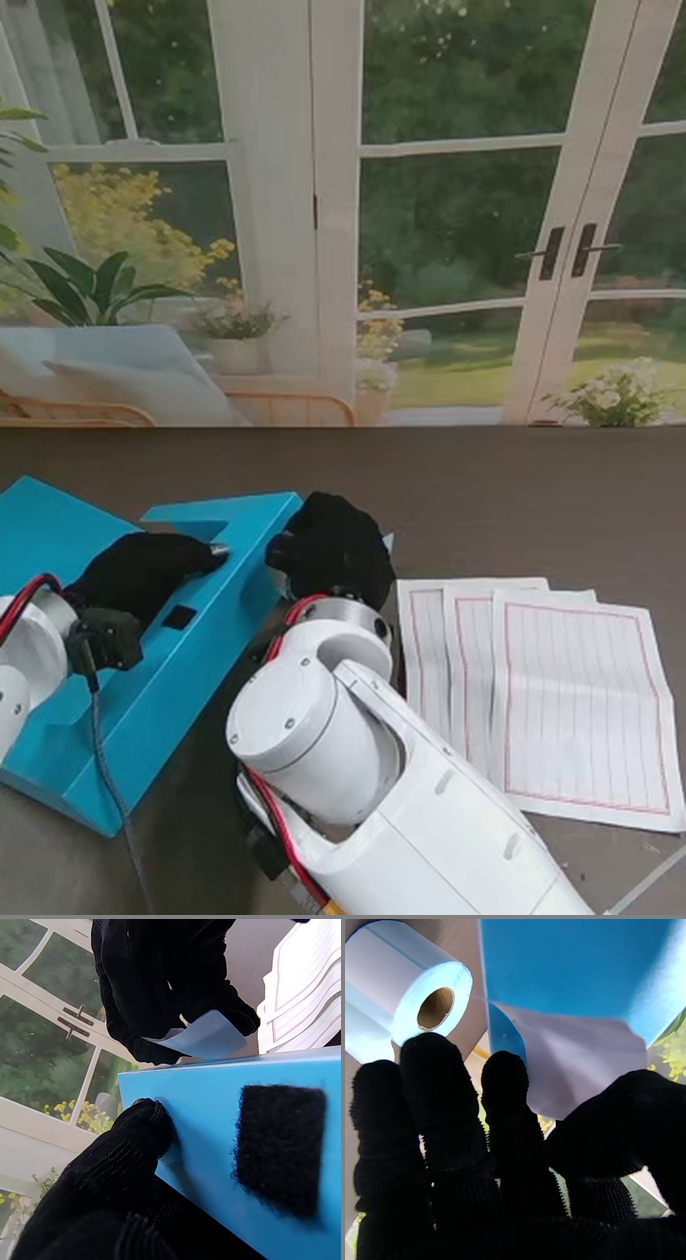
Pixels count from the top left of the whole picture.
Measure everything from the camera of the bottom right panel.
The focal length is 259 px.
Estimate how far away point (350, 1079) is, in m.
0.280
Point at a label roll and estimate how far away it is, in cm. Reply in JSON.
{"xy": [399, 989], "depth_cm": 17.6}
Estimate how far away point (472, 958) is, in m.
0.320
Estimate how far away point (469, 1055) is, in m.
0.485
